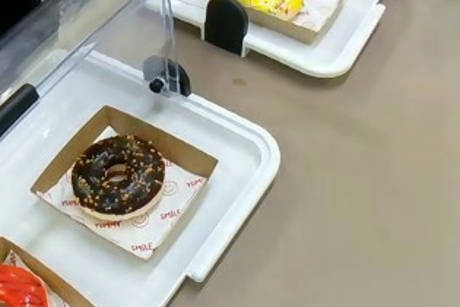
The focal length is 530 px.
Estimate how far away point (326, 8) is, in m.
0.655
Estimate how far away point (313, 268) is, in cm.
49.6
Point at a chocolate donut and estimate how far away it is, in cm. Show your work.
Pixel: (119, 177)
Edges: (72, 177), (164, 177)
Apparent size = 164 - 72 = 92 px
Real size ≈ 9.1 cm
Distance = focal length × real size / apparent size = 530 × 9.1 / 92 = 52.4 cm
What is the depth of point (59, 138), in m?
0.571
